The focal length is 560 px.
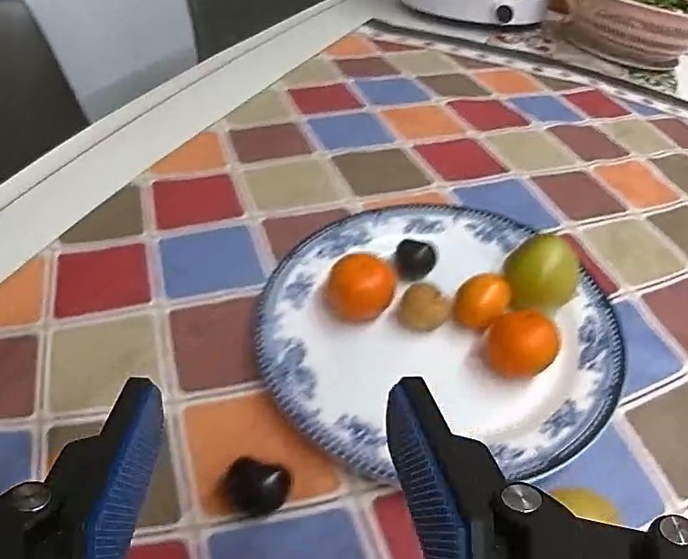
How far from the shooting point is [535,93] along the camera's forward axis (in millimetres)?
597

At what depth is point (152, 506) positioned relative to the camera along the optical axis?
9.51 inches

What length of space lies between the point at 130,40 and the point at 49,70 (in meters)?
0.37

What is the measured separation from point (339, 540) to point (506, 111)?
18.36 inches

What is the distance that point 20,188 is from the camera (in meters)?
0.43

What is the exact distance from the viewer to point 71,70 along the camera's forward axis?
983 mm

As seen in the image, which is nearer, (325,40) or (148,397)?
(148,397)

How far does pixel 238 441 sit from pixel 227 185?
236mm

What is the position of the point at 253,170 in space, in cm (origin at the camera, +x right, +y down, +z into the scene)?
(-7.5, -9.1, 45.8)

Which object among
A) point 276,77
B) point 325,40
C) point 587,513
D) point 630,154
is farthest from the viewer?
point 325,40

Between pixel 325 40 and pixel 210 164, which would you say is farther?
pixel 325 40

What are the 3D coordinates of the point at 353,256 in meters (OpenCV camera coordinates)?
(0.006, -0.013, 0.326)

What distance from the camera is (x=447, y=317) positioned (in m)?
0.32

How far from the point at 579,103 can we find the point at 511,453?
46.9 centimetres

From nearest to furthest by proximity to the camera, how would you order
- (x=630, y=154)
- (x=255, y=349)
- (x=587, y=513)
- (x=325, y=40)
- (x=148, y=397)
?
(x=148, y=397)
(x=587, y=513)
(x=255, y=349)
(x=630, y=154)
(x=325, y=40)

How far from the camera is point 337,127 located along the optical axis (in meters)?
0.52

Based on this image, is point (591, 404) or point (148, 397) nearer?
point (148, 397)

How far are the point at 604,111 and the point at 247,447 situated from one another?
53.8 centimetres

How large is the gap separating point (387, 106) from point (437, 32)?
277mm

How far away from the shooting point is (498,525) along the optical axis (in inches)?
3.00

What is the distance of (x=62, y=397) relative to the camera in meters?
0.28

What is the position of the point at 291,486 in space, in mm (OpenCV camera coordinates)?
(-22, 95, 243)

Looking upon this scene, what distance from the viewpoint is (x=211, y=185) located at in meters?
0.44
